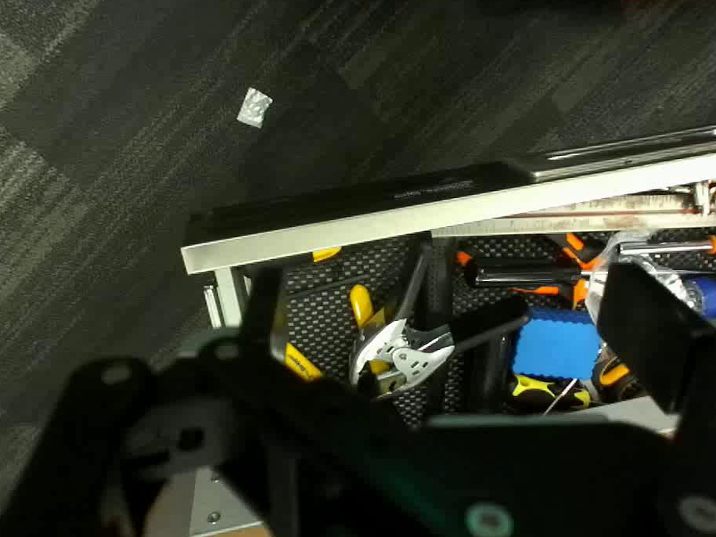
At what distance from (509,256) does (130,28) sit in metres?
0.902

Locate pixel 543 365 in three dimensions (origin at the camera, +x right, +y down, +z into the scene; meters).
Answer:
(0.153, 0.081, 0.474)

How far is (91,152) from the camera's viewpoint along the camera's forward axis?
111.0 cm

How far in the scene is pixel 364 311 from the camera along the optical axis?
453 millimetres

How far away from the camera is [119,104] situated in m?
1.090

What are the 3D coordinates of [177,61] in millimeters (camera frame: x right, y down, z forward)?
(-338, -388, 1080)

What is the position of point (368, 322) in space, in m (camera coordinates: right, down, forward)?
(0.009, 0.043, 0.451)

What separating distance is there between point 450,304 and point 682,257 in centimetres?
21.4

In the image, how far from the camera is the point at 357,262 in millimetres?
443

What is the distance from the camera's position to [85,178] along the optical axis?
112.4 centimetres

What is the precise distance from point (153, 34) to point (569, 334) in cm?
94.1

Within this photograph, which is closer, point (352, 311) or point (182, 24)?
point (352, 311)

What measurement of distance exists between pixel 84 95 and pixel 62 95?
1.48 inches

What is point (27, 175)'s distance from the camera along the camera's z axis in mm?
1108

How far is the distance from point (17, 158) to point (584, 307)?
106.7 cm

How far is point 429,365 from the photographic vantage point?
452 mm

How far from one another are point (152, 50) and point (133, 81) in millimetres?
67

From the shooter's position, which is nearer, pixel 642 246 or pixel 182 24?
pixel 642 246

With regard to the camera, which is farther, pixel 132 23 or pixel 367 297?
pixel 132 23

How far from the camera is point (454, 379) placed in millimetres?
498

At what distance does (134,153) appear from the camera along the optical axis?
44.17 inches
